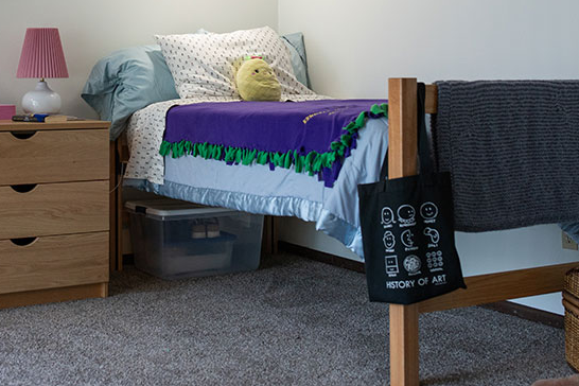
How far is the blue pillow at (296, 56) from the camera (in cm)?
400.8
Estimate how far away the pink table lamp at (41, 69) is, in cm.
342.8
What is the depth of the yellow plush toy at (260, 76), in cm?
352.8
